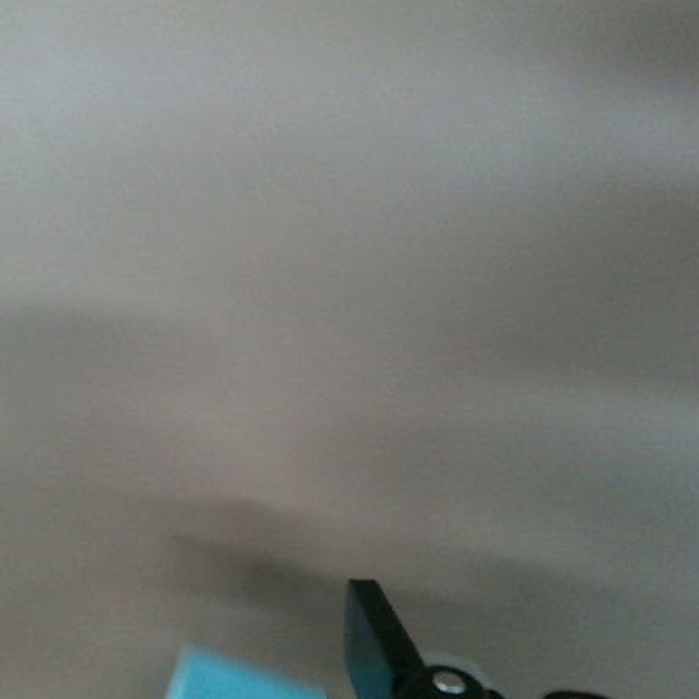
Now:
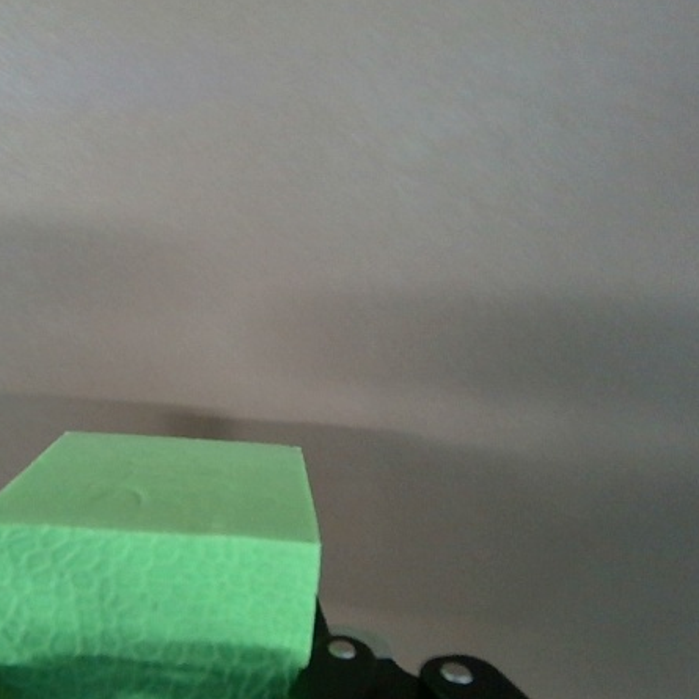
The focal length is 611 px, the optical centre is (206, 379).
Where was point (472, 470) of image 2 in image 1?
[515, 215]
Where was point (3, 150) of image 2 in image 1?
out of view
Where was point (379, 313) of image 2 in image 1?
[427, 34]
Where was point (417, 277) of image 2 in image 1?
out of view
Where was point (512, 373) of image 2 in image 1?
[563, 105]
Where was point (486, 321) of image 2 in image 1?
[537, 45]
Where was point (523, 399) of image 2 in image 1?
[573, 136]
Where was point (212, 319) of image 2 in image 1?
[259, 36]
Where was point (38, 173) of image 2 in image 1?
out of view
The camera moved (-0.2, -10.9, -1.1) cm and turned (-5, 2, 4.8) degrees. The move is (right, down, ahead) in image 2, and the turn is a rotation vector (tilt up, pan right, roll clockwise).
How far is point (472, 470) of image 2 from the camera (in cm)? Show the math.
In image 1: (515, 215)
Lens distortion: small
With the camera's turn undone = (515, 215) rotated by (5, -2, -4.8) degrees = (480, 135)
Shift in y = 135 - 470 = -335 px
Pixels from centre = 135 - 379 = -244 px
Depth = (focal length * move down - pixels from centre * move ahead) / shift = (611 * (-10.9) - (-244) * (-1.1)) / (-335) = (-6659.9 - 268.4) / (-335) = -6928.3 / (-335) = 20.7 cm
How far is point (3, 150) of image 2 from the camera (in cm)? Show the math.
In image 1: out of view, so can't triangulate
Estimated depth ≈ 18.4 cm
